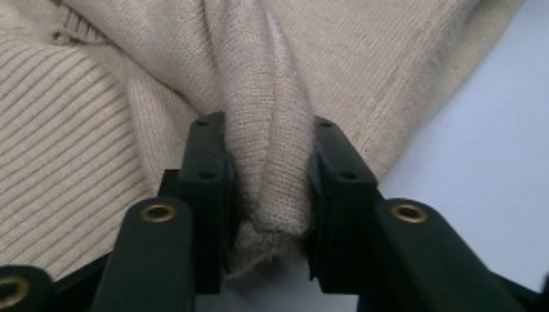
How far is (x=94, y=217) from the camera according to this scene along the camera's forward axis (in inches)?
4.28

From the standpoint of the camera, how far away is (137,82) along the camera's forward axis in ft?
0.431

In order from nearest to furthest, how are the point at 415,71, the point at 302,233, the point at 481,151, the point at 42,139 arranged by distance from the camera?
the point at 302,233
the point at 42,139
the point at 415,71
the point at 481,151

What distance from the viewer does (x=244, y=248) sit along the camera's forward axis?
0.089m

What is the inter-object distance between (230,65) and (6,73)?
0.261 ft

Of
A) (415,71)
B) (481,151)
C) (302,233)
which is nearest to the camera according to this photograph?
(302,233)

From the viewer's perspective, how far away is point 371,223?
0.244 ft

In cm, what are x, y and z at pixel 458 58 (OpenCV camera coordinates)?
(7.7, -4.2, 18.3)

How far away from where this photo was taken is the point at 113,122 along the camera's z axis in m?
0.126

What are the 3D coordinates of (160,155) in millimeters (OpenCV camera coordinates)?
(-33, 0, 118)

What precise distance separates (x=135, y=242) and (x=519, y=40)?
0.203 metres

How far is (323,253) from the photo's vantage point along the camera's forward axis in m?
0.082

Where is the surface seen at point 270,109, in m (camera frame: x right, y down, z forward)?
(-0.001, -0.011, 0.094)

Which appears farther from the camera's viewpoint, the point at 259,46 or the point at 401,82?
the point at 401,82

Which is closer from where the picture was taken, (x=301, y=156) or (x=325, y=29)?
(x=301, y=156)

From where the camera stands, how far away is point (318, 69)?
5.34 inches

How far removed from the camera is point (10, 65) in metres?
0.125

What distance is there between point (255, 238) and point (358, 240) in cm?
2.1

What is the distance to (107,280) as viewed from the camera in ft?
0.179

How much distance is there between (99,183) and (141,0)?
0.062 metres

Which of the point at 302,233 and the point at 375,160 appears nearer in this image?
the point at 302,233

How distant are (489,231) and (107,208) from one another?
122mm

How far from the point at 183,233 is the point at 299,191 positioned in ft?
0.099
